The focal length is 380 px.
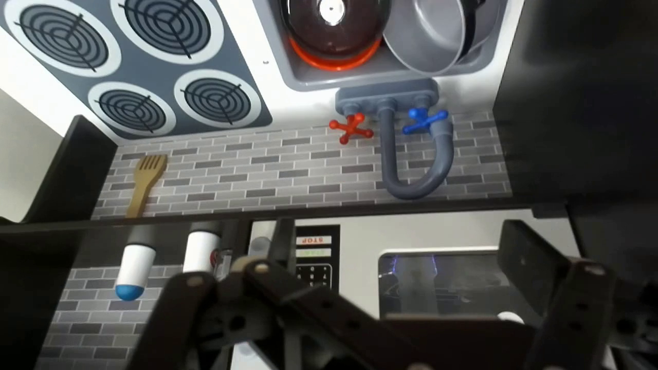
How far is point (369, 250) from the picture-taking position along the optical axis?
1.061 ft

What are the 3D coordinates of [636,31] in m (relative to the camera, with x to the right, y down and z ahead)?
(0.178, -0.090, 0.220)

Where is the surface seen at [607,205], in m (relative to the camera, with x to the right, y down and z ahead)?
(0.189, 0.012, 0.256)

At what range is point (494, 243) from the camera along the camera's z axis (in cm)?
30.3

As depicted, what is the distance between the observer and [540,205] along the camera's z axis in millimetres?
302

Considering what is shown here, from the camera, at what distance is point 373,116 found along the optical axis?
0.51 m

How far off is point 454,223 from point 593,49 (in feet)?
0.52

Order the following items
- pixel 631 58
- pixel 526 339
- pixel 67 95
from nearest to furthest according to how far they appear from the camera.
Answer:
1. pixel 526 339
2. pixel 631 58
3. pixel 67 95

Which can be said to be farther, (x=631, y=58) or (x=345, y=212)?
(x=345, y=212)

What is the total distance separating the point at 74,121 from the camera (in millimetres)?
548

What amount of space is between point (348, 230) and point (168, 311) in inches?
9.72

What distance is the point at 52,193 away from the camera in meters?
0.50

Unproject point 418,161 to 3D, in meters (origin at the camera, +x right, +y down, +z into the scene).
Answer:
(0.118, -0.034, 0.495)

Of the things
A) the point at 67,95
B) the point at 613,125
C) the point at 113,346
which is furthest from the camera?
the point at 67,95

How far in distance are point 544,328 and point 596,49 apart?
0.845 feet

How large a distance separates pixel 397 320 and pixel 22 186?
0.95 m

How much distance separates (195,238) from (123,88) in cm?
26.1

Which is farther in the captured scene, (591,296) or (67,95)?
(67,95)

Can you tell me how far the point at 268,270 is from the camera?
11.4 centimetres

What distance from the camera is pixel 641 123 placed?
8.64 inches

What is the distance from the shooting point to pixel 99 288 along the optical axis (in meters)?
0.49

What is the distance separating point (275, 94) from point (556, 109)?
324 millimetres

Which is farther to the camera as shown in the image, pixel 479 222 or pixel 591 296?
pixel 479 222
